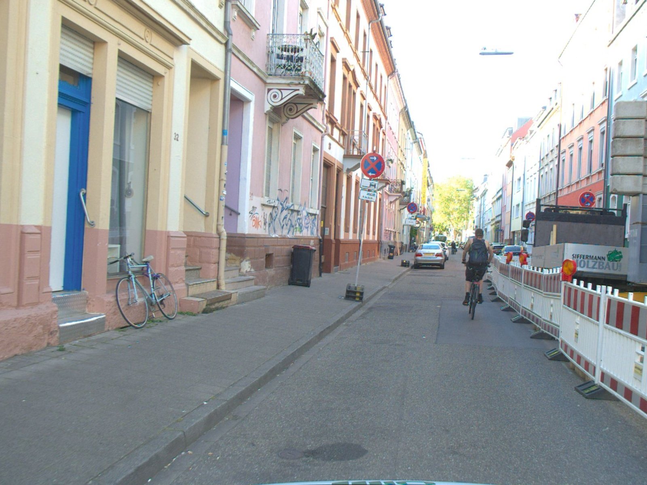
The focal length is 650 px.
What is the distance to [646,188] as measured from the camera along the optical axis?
10.6 metres

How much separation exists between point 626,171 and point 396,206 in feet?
139

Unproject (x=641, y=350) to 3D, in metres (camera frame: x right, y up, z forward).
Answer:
(2.86, -0.93, 5.78)

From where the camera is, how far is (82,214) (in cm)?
815

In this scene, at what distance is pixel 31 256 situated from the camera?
6.69 metres

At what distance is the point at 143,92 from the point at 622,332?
6.98 metres

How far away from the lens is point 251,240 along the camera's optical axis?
14.0 meters

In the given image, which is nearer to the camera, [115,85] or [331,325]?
[115,85]

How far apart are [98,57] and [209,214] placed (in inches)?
167

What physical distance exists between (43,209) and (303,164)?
40.9ft

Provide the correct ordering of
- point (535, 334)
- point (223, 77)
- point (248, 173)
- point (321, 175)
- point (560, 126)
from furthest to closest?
point (560, 126) → point (321, 175) → point (248, 173) → point (223, 77) → point (535, 334)

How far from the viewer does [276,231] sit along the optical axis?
1626cm

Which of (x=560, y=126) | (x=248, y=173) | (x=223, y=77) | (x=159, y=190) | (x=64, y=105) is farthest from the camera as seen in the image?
(x=560, y=126)

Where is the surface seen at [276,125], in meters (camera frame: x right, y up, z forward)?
(-1.16, 2.75, 16.11)

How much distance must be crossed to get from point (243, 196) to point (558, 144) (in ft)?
122

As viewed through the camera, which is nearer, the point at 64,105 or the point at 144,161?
the point at 64,105

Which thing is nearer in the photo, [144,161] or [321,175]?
[144,161]

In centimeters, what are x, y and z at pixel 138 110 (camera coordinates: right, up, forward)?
(-275, 187, 984)

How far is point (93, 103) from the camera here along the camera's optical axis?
26.5ft

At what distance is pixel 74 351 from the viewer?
6.73 meters

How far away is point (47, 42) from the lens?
271 inches

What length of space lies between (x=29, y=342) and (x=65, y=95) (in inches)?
110

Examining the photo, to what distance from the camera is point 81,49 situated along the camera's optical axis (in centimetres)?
787
